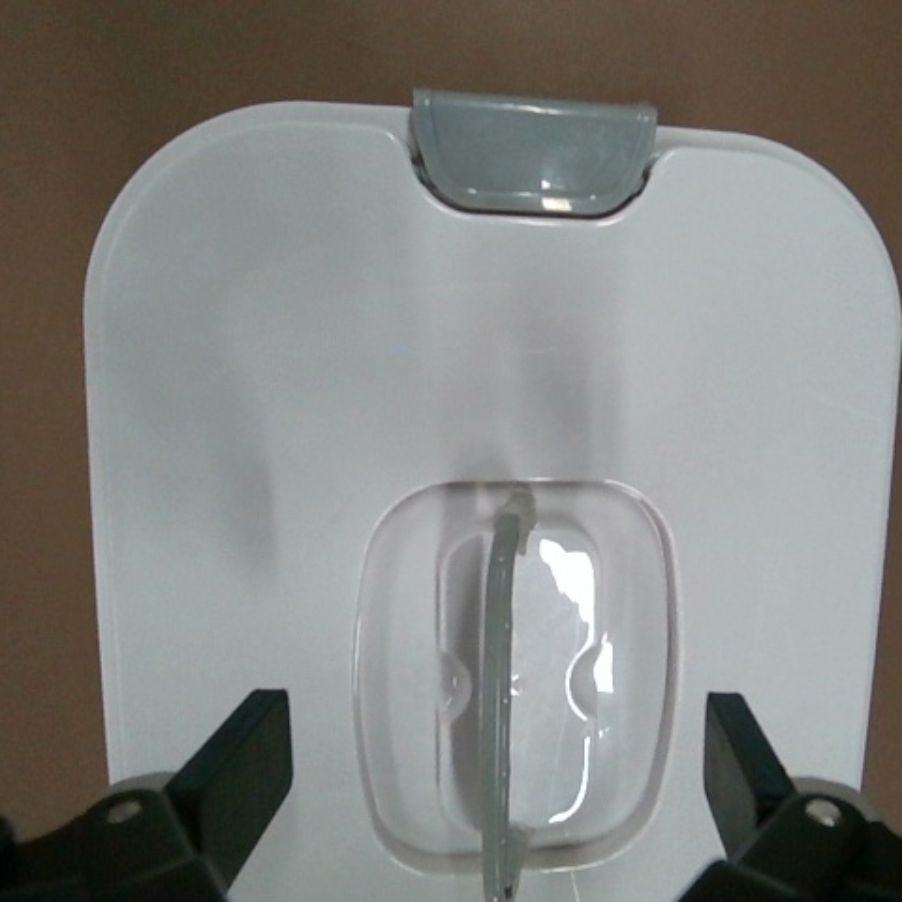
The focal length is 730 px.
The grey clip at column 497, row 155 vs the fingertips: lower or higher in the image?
higher
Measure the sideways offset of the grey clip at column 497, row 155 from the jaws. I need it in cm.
0.2 centimeters to the left
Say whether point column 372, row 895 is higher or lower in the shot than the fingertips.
lower
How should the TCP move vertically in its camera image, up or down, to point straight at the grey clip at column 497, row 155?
up
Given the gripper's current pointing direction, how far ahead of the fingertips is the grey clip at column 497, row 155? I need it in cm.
about 3.7 centimeters
